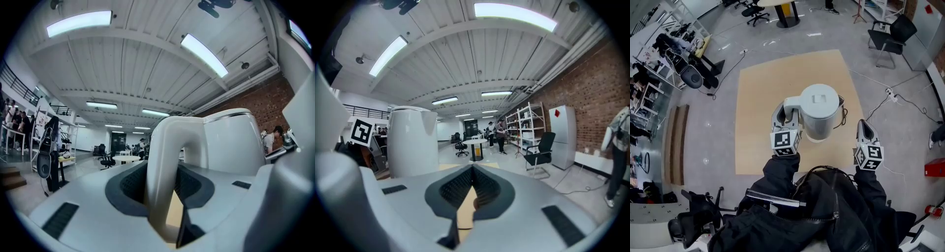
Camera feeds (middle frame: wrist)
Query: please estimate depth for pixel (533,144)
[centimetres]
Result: 222.1 centimetres or so.
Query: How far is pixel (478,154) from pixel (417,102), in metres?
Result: ~3.738 metres
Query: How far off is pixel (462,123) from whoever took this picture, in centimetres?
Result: 589.2 centimetres.
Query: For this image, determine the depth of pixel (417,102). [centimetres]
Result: Looks like 287.1 centimetres.
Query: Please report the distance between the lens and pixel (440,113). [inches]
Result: 212.3 inches, roughly.
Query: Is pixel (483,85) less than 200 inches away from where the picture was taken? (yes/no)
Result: yes
